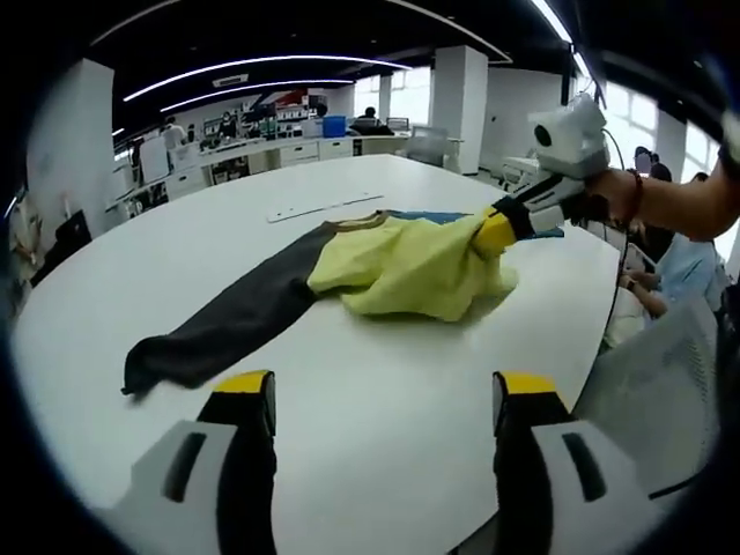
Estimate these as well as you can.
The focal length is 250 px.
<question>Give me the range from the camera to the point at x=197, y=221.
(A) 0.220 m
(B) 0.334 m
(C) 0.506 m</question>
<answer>(C) 0.506 m</answer>
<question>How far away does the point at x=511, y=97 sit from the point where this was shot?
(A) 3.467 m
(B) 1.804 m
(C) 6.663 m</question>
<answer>(A) 3.467 m</answer>
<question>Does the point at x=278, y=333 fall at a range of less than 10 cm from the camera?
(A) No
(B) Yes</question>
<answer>(A) No</answer>
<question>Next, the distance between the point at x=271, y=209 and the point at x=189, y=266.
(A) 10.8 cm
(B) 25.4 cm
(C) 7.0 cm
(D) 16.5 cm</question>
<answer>(B) 25.4 cm</answer>
